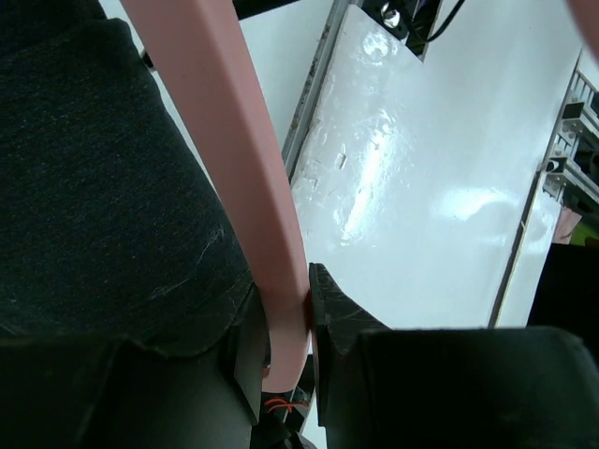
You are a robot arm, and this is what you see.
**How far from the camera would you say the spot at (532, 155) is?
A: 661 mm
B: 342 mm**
A

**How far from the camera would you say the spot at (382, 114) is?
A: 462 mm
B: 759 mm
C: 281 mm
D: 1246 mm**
A

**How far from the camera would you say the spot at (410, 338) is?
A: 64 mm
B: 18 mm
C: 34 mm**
C

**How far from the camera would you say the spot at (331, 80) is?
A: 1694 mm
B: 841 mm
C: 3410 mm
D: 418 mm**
D

